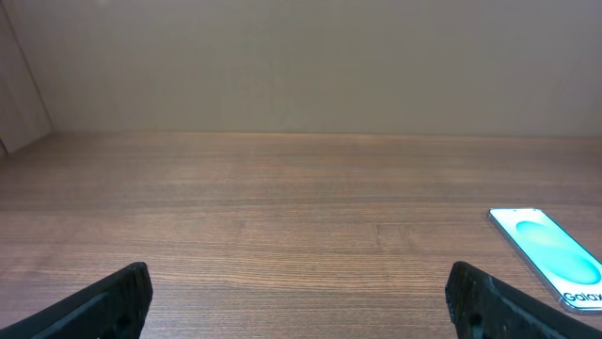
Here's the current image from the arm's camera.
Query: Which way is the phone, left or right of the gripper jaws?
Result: Right.
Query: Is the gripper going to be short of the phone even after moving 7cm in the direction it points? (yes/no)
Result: Yes.
